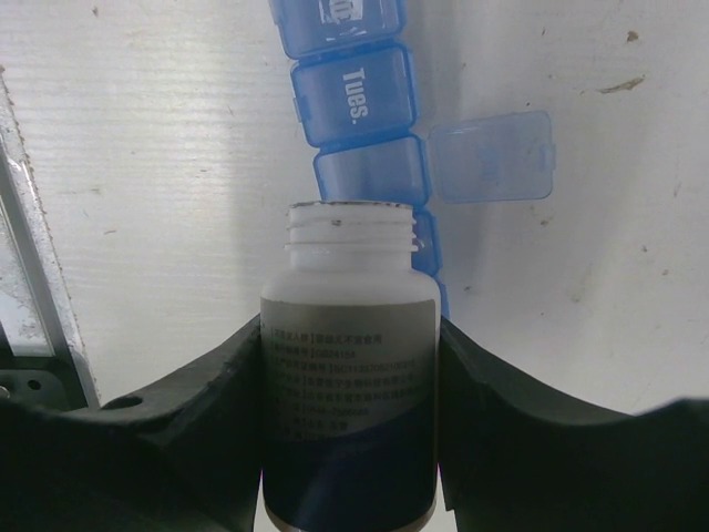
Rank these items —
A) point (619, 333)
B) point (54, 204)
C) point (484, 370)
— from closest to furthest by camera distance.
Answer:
point (484, 370) < point (54, 204) < point (619, 333)

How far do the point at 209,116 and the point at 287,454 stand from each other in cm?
12.6

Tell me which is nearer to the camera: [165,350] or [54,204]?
[54,204]

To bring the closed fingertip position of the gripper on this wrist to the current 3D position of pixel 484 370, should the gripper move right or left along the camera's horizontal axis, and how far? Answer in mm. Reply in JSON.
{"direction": "right", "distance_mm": 29}

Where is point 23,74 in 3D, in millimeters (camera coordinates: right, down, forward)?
(-123, -72, 159)

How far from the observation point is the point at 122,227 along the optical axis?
0.18 metres

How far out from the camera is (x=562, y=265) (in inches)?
7.47

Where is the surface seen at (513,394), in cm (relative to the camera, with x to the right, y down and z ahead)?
(2.9, 2.3, 8.0)

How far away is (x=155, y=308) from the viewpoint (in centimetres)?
20.0

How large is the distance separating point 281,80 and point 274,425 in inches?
4.75

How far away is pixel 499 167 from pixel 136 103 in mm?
136

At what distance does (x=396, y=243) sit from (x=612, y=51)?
0.12 meters

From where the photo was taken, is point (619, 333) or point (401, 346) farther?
point (619, 333)

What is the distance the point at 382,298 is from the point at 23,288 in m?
0.19

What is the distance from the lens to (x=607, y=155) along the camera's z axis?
17.0 cm

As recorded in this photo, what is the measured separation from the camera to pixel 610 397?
22.0 cm

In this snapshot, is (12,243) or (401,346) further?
(12,243)

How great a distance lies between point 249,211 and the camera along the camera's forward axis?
18.0cm

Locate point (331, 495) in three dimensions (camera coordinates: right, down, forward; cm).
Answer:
(-0.6, 5.4, 10.1)

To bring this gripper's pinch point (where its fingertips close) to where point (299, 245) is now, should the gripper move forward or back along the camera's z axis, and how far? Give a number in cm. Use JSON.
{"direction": "back", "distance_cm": 3.9}

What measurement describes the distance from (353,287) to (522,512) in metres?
0.06

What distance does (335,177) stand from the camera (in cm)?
15.4

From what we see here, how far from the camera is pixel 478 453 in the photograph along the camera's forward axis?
0.09m

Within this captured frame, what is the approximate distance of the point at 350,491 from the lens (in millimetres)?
101

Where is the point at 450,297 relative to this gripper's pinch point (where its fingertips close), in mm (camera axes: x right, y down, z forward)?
(44, -5, 47)

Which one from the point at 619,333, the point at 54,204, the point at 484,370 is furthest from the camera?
the point at 619,333

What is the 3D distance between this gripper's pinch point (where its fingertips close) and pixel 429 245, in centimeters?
4.1
